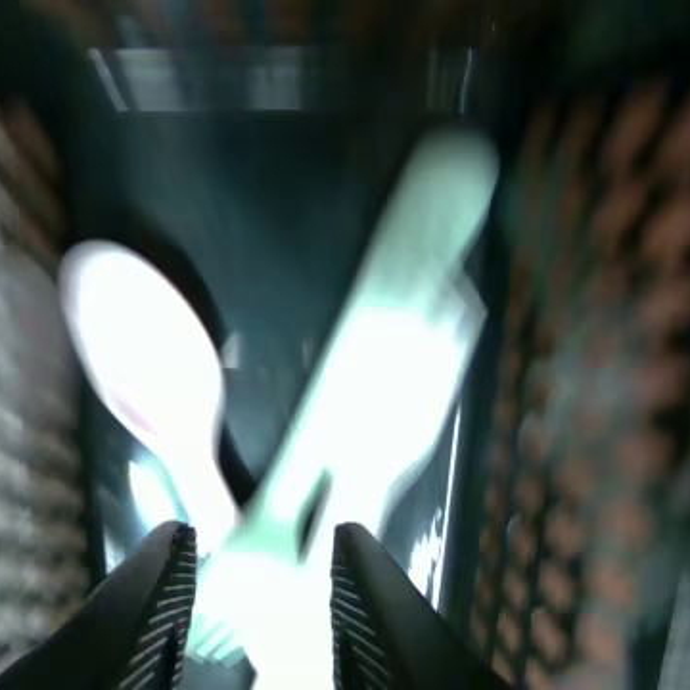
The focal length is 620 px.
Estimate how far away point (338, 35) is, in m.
0.141
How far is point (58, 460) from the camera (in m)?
0.153
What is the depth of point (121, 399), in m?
0.161
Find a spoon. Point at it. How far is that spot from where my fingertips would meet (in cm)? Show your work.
Where the fingertips would meet: at (257, 570), depth: about 9.5 cm
Spoon: at (142, 345), depth: about 15.6 cm
Forward = object depth - fingertip depth = 15.6 - 9.5 = 6.1 cm
Right of the fingertips: about -2.9 cm
Down from the fingertips: about -3.4 cm
Straight-line distance = sqrt(forward^2 + right^2 + down^2) = sqrt(6.1^2 + (-2.9)^2 + (-3.4)^2) = 7.6 cm
